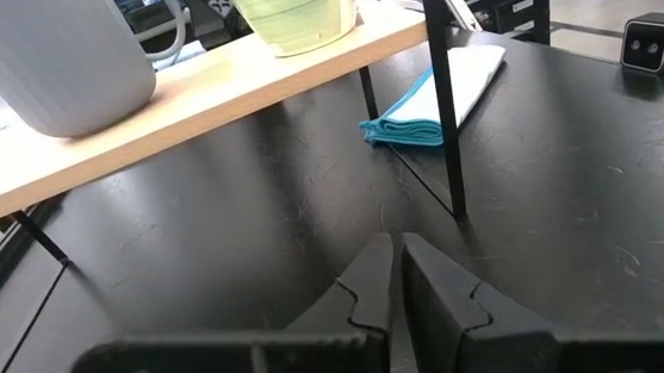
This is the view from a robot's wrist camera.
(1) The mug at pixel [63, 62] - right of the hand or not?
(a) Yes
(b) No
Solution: (b) No
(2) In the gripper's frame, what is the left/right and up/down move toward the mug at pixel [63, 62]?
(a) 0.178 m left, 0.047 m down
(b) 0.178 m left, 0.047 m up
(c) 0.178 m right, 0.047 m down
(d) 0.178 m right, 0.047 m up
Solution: (b) 0.178 m left, 0.047 m up
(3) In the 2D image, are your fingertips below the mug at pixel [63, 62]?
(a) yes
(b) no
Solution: (a) yes
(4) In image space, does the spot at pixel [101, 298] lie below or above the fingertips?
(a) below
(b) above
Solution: (a) below
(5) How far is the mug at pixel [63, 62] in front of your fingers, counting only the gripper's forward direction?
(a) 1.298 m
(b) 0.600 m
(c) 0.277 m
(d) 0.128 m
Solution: (d) 0.128 m
